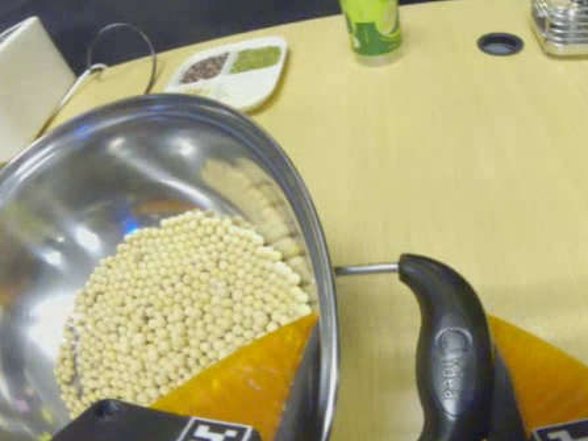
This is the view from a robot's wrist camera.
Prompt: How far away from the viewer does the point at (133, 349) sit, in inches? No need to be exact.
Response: roughly 9 in

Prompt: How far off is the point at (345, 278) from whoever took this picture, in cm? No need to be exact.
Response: roughly 29 cm

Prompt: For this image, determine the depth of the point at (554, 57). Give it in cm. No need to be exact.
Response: roughly 37 cm

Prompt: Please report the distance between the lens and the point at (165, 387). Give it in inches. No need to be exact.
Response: roughly 8 in

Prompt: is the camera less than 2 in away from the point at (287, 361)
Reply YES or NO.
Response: NO

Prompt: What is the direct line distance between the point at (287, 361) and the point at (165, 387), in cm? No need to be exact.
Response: roughly 12 cm

